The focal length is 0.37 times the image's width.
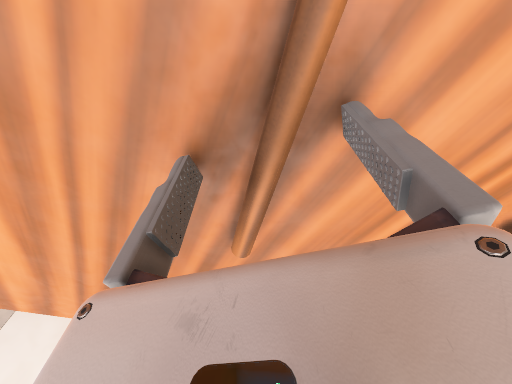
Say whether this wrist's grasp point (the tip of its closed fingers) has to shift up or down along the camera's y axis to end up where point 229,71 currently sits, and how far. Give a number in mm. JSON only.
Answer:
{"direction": "up", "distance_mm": 40}

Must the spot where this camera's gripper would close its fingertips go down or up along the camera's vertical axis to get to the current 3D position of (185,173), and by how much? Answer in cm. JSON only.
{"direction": "down", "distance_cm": 2.0}

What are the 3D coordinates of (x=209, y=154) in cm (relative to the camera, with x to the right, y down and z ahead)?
(-3.6, -2.9, 15.9)

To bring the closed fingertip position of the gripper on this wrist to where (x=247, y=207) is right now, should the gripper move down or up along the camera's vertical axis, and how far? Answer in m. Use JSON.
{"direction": "down", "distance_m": 0.045}

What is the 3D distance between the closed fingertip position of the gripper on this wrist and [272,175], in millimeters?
21

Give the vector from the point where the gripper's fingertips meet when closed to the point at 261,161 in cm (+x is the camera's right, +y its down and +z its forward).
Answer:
(-0.2, 1.1, -0.3)

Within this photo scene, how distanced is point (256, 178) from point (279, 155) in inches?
1.00

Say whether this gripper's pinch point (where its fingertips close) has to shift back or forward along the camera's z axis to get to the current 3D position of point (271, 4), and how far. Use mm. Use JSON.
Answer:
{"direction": "back", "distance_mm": 39}

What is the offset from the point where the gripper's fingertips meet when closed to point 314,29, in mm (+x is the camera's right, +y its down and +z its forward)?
(21, -40, -51)

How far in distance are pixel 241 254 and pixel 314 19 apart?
187mm

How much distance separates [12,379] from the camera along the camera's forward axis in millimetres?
1503

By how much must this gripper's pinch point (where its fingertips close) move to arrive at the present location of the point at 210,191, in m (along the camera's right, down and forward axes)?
(-0.046, 0.032, 0.040)

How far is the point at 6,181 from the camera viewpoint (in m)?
0.176

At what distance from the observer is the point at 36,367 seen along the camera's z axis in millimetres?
1586

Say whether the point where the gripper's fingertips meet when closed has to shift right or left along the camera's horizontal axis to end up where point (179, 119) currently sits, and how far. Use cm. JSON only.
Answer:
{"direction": "left", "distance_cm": 5.8}

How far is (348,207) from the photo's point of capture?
0.642 feet

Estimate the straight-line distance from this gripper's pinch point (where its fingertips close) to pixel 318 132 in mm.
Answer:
41

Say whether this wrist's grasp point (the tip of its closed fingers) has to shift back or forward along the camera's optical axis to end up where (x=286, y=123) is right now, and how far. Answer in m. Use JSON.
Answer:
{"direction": "back", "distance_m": 0.024}

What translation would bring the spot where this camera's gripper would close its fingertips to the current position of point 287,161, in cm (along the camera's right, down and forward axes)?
(2.0, 0.8, 2.0)
